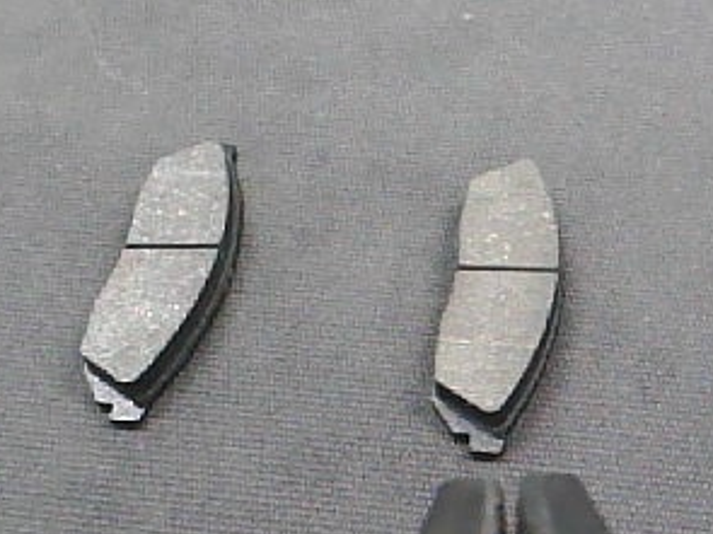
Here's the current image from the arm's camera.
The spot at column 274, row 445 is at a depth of 0.359m.
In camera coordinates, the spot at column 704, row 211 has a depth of 0.390m.
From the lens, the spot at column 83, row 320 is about 0.402m away.
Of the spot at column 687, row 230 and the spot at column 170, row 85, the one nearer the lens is the spot at column 687, row 230.
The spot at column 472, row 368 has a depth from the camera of 0.348m.
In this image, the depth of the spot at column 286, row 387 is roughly 0.371m.
